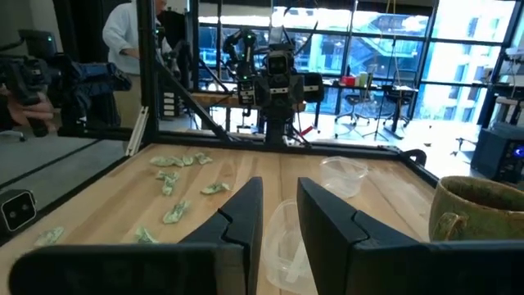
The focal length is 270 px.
Sideways, where's the brown mug compared to the fingertips? 23.4 centimetres to the right.
How far should the end effector advance along its axis to be level with the brown mug? 16.1 centimetres.
Should the gripper go up or down in the onboard camera view so it's aimed squarely at the brown mug? Down.
